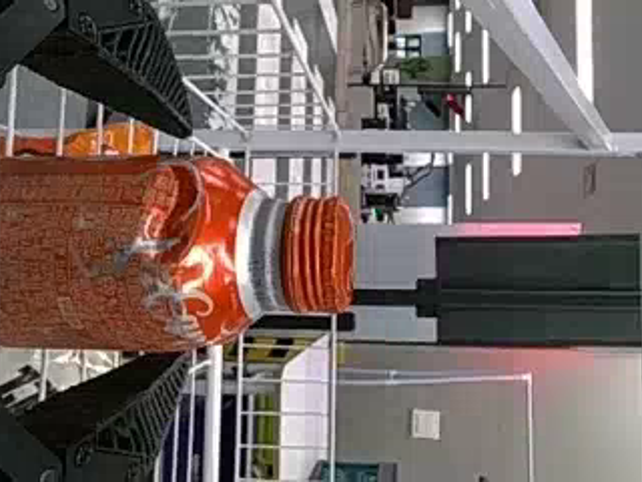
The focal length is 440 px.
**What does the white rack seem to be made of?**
It seems to be made of white-coated metal wire.

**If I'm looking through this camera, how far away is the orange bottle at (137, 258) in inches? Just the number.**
4.8

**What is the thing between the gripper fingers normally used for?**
It is normally used for holding a drink.

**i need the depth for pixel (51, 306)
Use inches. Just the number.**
5.0

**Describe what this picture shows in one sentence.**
A shiny orange-red bottle with a ridged cap lies sideways in the view between two black gripper fingers, with white wire racks and an indoor room behind it.

